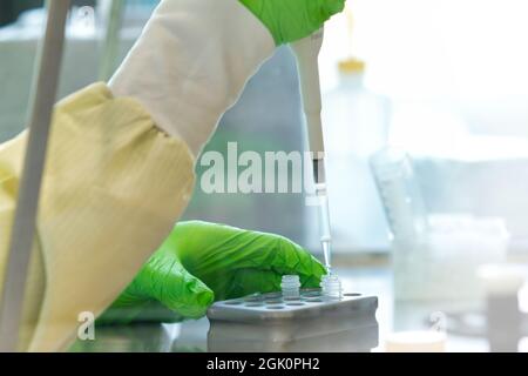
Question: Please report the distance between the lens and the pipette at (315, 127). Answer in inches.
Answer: 29.2

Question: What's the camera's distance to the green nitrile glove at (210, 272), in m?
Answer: 0.747

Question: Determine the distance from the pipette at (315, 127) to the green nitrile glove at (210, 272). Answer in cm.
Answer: 10.5

